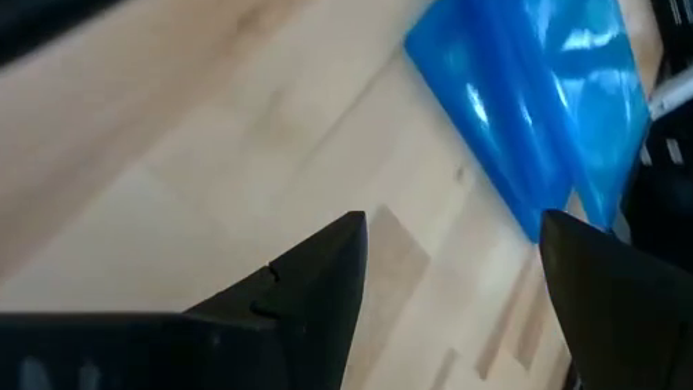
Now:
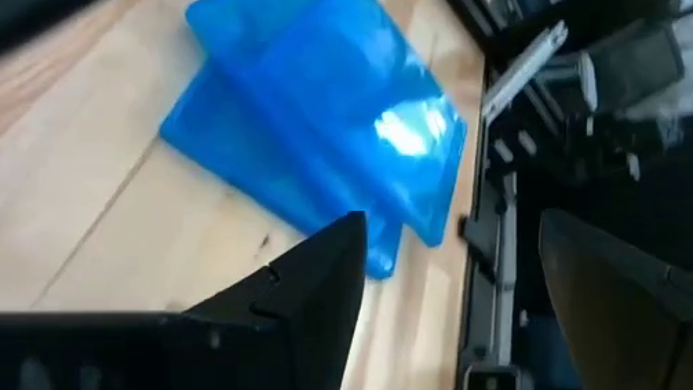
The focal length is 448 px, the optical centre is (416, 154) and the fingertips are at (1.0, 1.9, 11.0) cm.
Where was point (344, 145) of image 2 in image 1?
[546, 98]
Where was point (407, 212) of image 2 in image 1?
[584, 182]
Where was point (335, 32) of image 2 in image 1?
out of view
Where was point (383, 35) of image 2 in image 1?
out of view
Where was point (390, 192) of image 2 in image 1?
[577, 156]
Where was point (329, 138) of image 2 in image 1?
[536, 87]
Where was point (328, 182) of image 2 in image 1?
[525, 130]
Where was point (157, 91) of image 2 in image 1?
[410, 1]
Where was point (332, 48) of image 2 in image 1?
out of view
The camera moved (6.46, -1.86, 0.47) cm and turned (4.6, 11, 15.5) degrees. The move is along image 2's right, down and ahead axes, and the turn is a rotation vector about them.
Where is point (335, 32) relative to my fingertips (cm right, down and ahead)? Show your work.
In image 1: out of view, so can't triangulate
Depth by eye ≈ 29.0 cm
Right of the camera = (x − centre x) × depth ÷ focal length = (335 − 416) × 29.0 ÷ 448 = -5.2 cm
Down from the camera = (y − centre y) × depth ÷ focal length = (32 − 154) × 29.0 ÷ 448 = -7.9 cm
Offset = (right, down, depth) − fingertips = (-5.2, -7.9, 29.0) − (1.0, 1.9, 11.0) = (-6.2, -9.8, 18.0) cm
If I closed now, would that point be between the fingertips? no
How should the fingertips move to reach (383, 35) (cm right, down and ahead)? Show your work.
In image 1: out of view, so can't triangulate
Depth by eye ≈ 33.1 cm
Right of the camera = (x − centre x) × depth ÷ focal length = (383 − 416) × 33.1 ÷ 448 = -2.4 cm
Down from the camera = (y − centre y) × depth ÷ focal length = (35 − 154) × 33.1 ÷ 448 = -8.8 cm
Offset = (right, down, depth) − fingertips = (-2.4, -8.8, 33.1) − (1.0, 1.9, 11.0) = (-3.4, -10.7, 22.1) cm
If I closed now, would that point be between the fingertips? no
